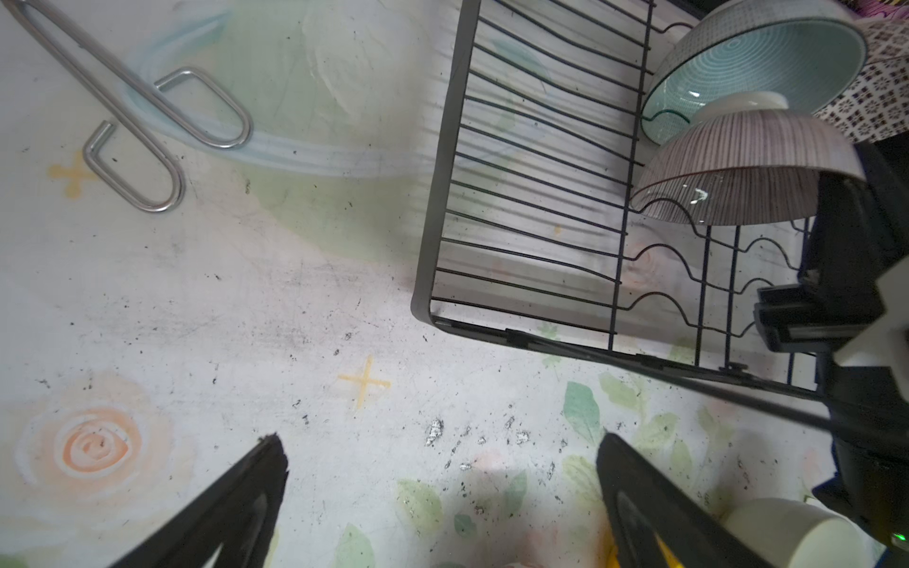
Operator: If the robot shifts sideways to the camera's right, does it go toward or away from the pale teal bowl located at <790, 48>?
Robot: Toward.
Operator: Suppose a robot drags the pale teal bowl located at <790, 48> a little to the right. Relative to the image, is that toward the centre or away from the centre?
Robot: Away from the centre.
